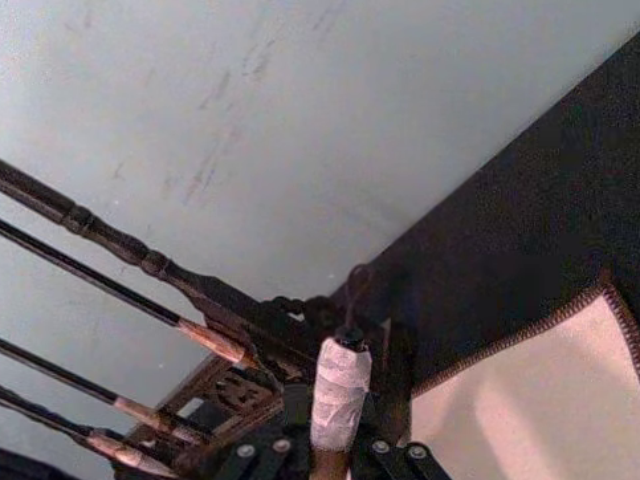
Does the spot at [126, 198] appear closer to the camera than the brush at pixel [339, 399] in this picture? nope
Does the spot at [353, 89] appear closer to the camera than the spot at [612, 113] in this picture? nope
Does the spot at [494, 61] appear closer to the camera than the spot at [595, 204] in this picture? nope
Does the spot at [398, 102] appear closer to the camera than the spot at [606, 122] in this picture? nope
Between the brush at pixel [339, 399] and the spot at [353, 89], what's the distance? In cm, please. Round it. Tell me briefly. The distance is about 26 cm.
